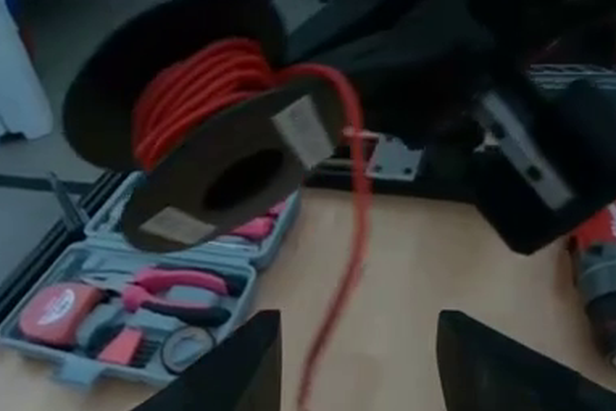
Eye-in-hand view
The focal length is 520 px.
Q: how far forward must the claw go to be level with the black spool located at 207,137
Measure in centimetres. Tell me briefly.
A: Roughly 2.6 cm ahead of the tips.
Q: Sideways distance, fingertips to the black spool located at 207,137 in centimetres? Tell me briefly.
A: 3.5 cm to the left or so.
Q: Vertical misalignment, gripper frame, to the black spool located at 207,137: how much and which way in centimetres? Tell me briefly.
A: You need 3.8 cm up.
